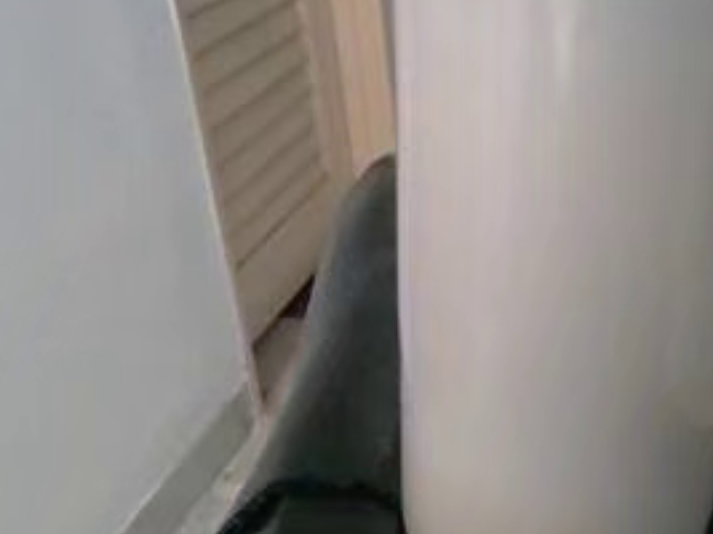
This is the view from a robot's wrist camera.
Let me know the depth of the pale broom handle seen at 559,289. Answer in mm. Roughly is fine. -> about 57 millimetres
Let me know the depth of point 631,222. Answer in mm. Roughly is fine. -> about 57 millimetres
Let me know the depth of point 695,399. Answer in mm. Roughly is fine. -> about 60 millimetres
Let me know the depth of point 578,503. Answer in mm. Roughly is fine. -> about 62 millimetres
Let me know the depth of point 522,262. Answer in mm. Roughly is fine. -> about 57 millimetres
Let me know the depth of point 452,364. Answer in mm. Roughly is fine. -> about 62 millimetres
